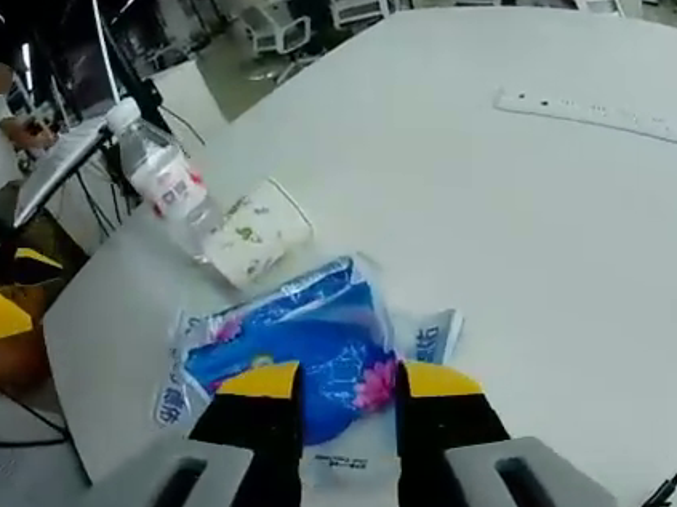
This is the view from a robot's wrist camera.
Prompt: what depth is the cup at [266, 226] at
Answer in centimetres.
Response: 25.2 centimetres

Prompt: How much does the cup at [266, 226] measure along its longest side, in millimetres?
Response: 79 millimetres

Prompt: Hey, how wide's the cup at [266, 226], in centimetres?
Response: 5.6 centimetres

